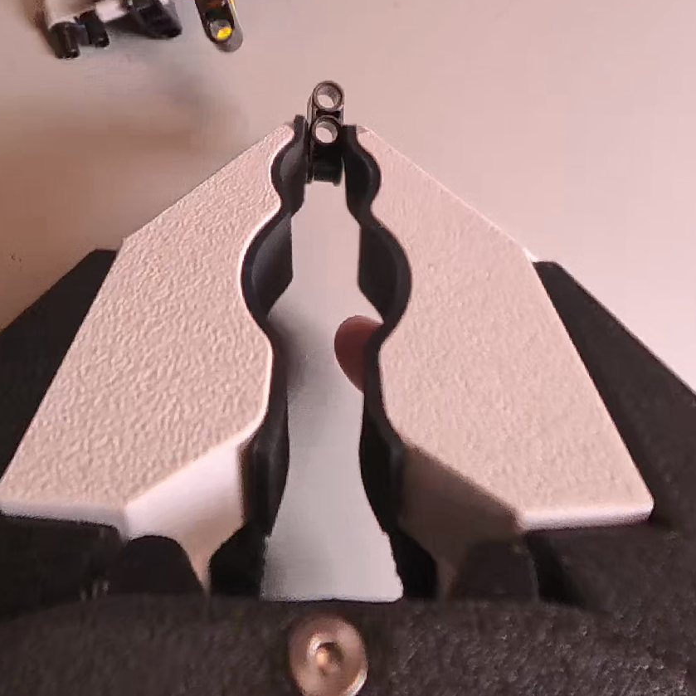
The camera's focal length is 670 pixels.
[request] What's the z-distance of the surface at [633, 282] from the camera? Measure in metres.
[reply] 0.189 metres
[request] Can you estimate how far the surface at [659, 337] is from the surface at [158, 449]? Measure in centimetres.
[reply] 15.7 centimetres
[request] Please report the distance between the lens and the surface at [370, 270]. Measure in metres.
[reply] 0.108 metres
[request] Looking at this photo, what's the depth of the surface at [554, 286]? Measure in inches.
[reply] 3.6 inches
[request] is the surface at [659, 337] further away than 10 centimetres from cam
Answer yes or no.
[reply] yes
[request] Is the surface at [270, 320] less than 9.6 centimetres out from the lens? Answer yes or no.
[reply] no
